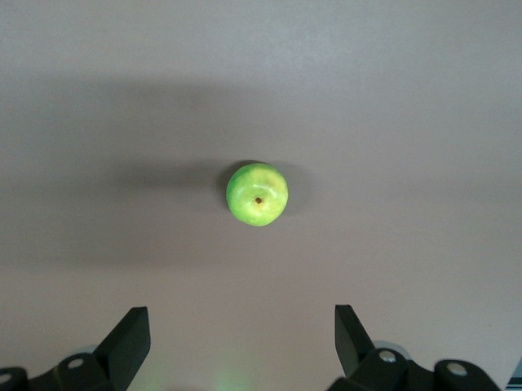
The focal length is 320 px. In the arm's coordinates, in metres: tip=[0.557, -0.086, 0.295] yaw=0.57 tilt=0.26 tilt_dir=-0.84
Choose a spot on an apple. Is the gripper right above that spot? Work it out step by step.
Apple: pixel (258, 187)
Where the gripper would land: (242, 168)
Gap right in the image ~ 0.018 m
Gap up in the image ~ -0.020 m
Image right, in the arm's axes = (cos(yaw), sin(yaw)) = (cos(0.57), sin(0.57)) = (0.842, 0.540)
Image up, in the arm's axes = (-sin(yaw), cos(yaw)) = (-0.540, 0.842)
Move = gap right * image right + gap up * image up = 0.018 * (0.842, 0.540) + (-0.020) * (-0.540, 0.842) = (0.026, -0.007) m
Goal = tip + move = (0.557, -0.086) + (0.026, -0.007) = (0.583, -0.093) m
Length of the move = sqrt(0.026**2 + (-0.007)**2) = 0.027 m
Lined up (within 0.02 m)? 0.027 >= 0.02, so no
